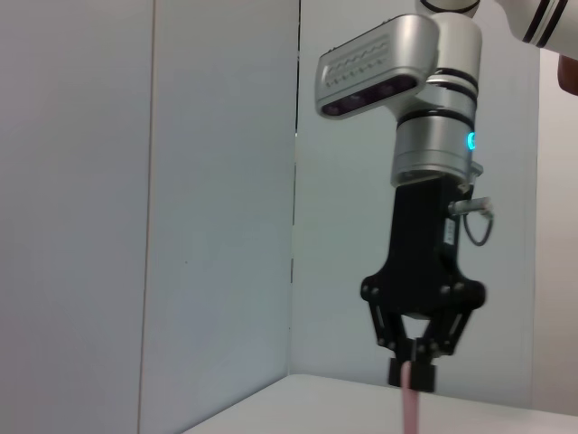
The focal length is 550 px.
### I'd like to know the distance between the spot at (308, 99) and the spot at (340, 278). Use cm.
32.6 centimeters

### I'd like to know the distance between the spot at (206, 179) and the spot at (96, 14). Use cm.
25.0 centimeters

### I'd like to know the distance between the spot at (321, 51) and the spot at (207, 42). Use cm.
31.0 centimeters

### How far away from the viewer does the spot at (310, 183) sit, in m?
0.984 meters

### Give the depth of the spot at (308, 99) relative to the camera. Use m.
0.994 meters

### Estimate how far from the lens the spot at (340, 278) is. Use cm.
95.6 centimeters

